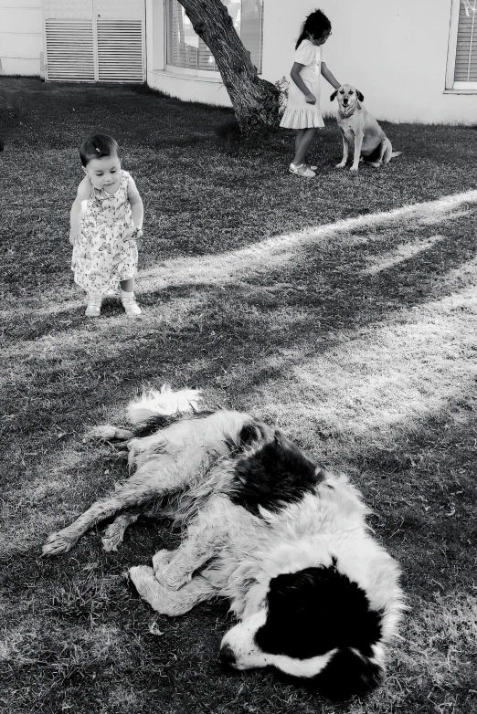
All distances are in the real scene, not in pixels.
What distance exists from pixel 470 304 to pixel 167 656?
3664mm

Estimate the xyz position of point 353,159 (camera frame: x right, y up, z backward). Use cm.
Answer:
(154, 266, -920)

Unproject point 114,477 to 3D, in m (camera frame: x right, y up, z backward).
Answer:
(-0.57, -0.56, -3.14)

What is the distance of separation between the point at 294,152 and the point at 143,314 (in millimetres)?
5384

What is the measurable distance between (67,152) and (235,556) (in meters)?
8.16

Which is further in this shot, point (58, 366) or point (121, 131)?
point (121, 131)

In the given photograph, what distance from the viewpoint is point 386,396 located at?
3887mm

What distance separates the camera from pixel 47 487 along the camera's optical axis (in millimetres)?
3062

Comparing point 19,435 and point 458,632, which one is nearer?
point 458,632

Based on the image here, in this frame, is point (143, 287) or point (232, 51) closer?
point (143, 287)

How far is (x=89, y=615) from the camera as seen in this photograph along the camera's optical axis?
8.02 feet

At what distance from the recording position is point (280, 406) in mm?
3721

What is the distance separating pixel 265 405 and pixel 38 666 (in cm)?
185

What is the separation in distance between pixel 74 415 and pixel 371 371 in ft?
5.83

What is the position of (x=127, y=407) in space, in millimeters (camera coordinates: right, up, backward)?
(-594, -271, -3654)

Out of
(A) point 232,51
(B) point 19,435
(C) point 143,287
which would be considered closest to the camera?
(B) point 19,435

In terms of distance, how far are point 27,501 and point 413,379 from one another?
7.58ft

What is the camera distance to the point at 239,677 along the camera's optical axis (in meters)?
2.26

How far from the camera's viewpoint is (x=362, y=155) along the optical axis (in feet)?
29.9

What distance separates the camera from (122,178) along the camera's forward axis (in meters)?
4.54

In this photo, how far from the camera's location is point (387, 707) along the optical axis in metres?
2.18

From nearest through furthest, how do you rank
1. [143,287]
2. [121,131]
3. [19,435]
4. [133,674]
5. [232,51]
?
1. [133,674]
2. [19,435]
3. [143,287]
4. [232,51]
5. [121,131]

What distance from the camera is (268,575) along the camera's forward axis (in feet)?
7.71
